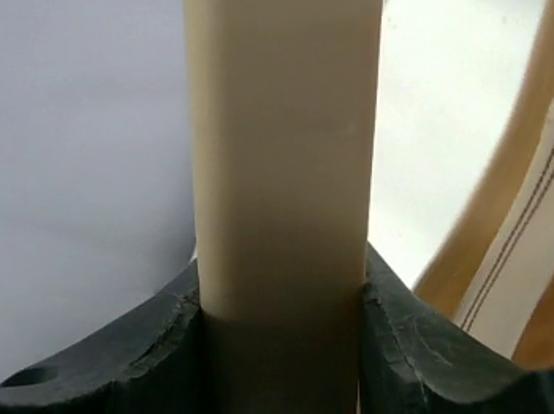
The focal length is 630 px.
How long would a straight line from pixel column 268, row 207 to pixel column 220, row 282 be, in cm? Approximately 1.4 centimeters.
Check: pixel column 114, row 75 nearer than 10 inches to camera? No.
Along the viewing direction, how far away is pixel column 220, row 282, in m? 0.098 meters or so.
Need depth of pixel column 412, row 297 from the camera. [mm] I'd say 103 millimeters.
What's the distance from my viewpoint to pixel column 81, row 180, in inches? It's about 27.5 inches away.
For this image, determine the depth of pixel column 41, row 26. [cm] It's 59.2 centimeters away.
